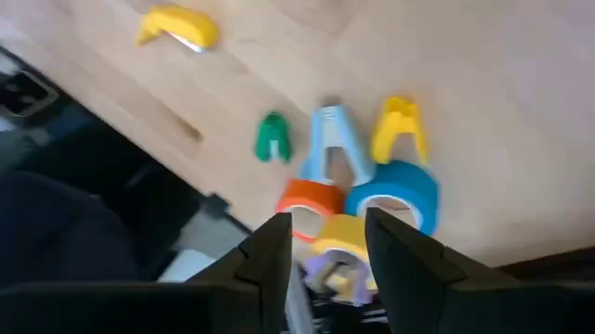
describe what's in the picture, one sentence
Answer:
A blurry view of a light wooden table with colourful ring-shaped rolls and small pronged items grouped together, a separate yellow item at the top left, and black gripper fingers at the bottom.
To get the tool pointing straight at the yellow roll near (339, 236), which way do I go and by how much?
Answer:
Right 0.019 m, down 0.063 m.
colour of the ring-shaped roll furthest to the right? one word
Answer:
Blue
What's the remaining forward stroke to the orange roll near (310, 197)?
Answer:
0.118 m.
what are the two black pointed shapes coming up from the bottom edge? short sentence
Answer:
They're the gripper's fingers.
Robot, how far are your fingertips from the blue roll near (398, 193)?
Answer:
0.099 m.
